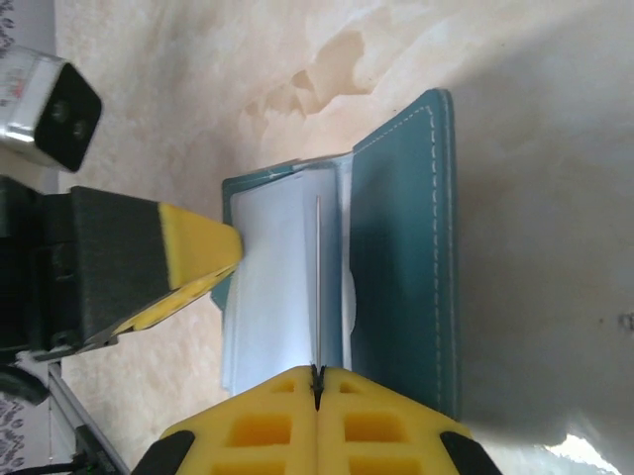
estimated depth of the spot at column 227, row 254	0.169 m
less depth (the spot at column 168, row 153 vs the spot at column 96, row 298)	The spot at column 96, row 298
distance from camera to the spot at column 619, row 58	0.088 m
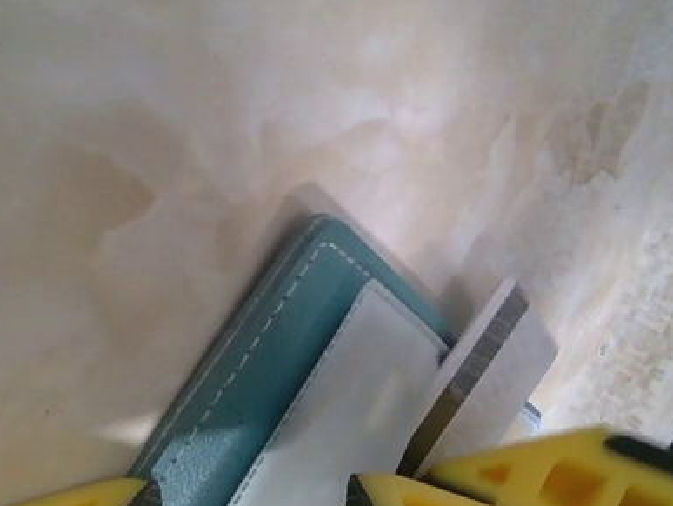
estimated depth of the spot at column 87, row 39	0.059 m
less depth (the spot at column 80, row 259 vs the spot at column 534, row 447)	The spot at column 80, row 259
distance from camera to the spot at column 219, row 390	0.092 m
